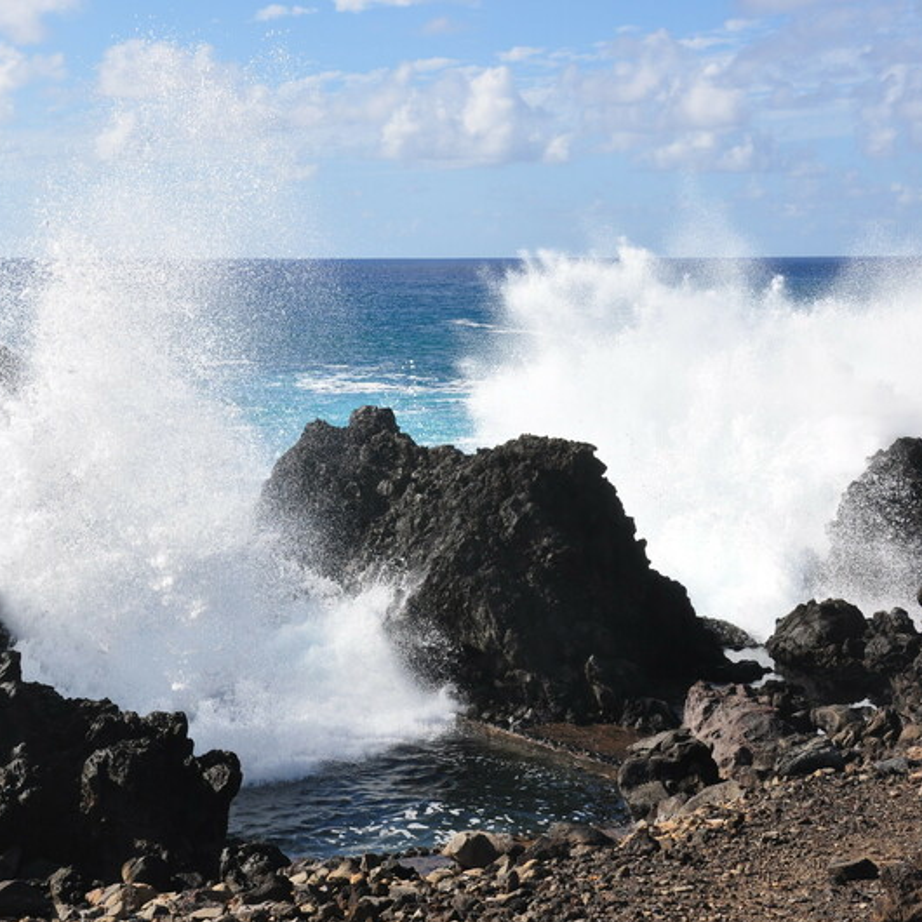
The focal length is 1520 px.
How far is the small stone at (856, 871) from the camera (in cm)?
748.4
